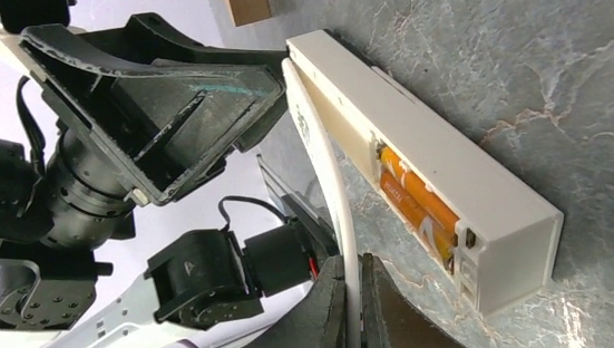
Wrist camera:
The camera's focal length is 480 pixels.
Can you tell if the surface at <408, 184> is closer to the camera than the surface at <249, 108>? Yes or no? yes
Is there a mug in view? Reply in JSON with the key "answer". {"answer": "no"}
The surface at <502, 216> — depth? The depth is 4.2 inches.
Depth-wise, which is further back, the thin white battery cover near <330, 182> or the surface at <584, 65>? I think the thin white battery cover near <330, 182>.
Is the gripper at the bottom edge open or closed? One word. Closed
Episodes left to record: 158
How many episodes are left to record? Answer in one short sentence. There are 158 episodes left to record.
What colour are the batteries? The batteries are orange.
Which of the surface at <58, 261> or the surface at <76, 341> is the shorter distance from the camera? the surface at <58, 261>
